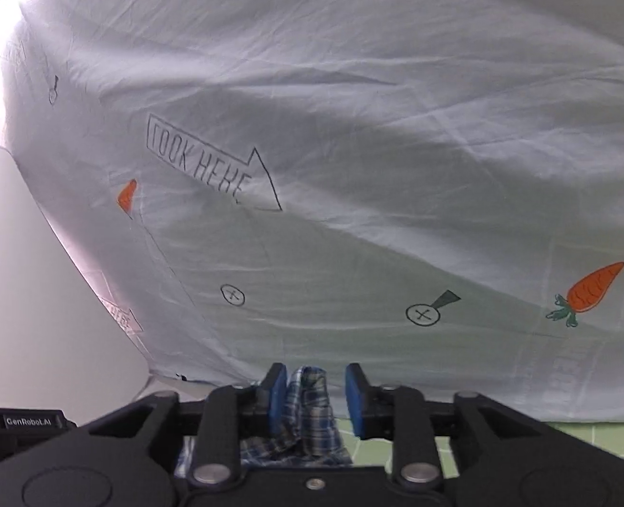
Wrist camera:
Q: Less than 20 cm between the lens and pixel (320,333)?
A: No.
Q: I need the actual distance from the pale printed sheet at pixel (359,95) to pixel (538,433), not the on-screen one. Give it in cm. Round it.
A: 20
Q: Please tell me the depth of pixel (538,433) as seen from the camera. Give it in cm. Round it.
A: 6
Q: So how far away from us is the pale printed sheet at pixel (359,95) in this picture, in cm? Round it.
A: 21
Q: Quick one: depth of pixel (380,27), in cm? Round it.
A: 18
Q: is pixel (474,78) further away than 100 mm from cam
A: Yes.
